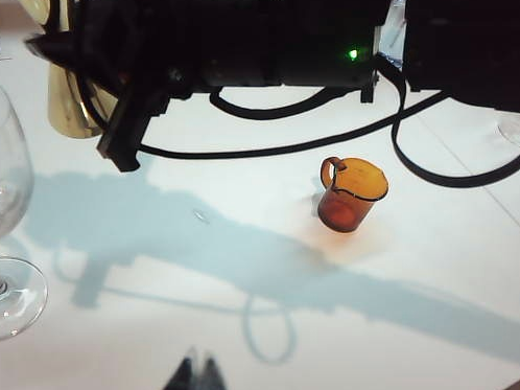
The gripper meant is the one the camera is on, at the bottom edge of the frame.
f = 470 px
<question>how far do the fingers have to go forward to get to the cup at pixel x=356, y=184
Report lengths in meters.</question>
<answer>0.367 meters</answer>
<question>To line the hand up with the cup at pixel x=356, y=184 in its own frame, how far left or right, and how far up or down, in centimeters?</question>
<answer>12.2 centimeters to the right, 15.7 centimeters down</answer>
